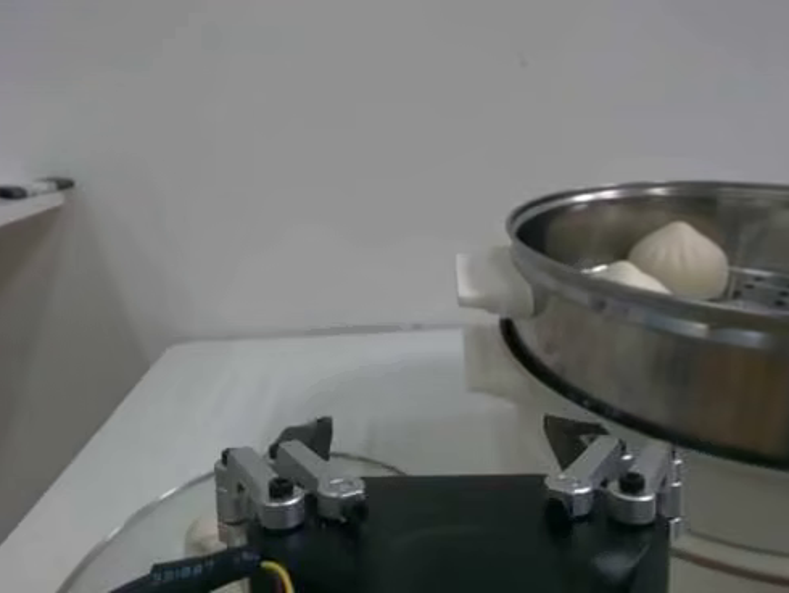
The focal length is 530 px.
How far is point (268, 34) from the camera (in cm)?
57.9
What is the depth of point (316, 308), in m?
0.702
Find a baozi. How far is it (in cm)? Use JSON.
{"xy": [673, 253], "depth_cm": 40.0}
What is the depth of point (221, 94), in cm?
60.2
